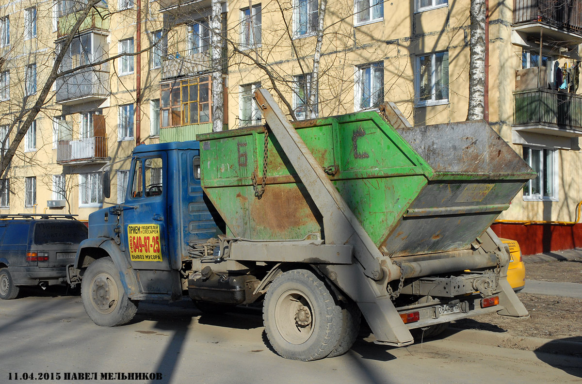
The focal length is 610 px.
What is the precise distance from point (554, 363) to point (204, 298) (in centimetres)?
389

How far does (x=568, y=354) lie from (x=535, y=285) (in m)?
5.40

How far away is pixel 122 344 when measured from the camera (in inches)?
286

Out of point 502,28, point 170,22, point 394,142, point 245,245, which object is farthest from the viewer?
point 502,28

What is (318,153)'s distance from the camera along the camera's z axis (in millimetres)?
6488

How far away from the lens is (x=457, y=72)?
59.8ft

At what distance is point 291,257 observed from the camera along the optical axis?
6.41 metres

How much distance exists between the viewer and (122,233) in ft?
27.7

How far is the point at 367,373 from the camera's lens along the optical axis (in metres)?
5.89

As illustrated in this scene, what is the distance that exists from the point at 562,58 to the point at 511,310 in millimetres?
16060

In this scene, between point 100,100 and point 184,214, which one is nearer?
point 184,214

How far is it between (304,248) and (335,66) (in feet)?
48.1

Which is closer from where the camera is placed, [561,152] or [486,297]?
[486,297]

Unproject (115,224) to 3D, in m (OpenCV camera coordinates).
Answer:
(-2.46, 0.46, 8.55)

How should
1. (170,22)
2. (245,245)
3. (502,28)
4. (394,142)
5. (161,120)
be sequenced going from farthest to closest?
(161,120) → (502,28) → (170,22) → (245,245) → (394,142)

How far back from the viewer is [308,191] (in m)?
6.28

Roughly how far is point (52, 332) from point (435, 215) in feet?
17.6

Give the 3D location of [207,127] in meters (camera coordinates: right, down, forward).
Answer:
(-3.31, -2.56, 24.14)

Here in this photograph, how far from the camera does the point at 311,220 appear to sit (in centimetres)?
652

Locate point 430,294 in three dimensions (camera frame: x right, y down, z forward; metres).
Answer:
(1.40, 1.03, 6.15)

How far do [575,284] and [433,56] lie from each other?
30.6ft

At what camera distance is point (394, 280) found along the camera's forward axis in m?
6.06

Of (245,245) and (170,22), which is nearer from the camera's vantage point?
(245,245)
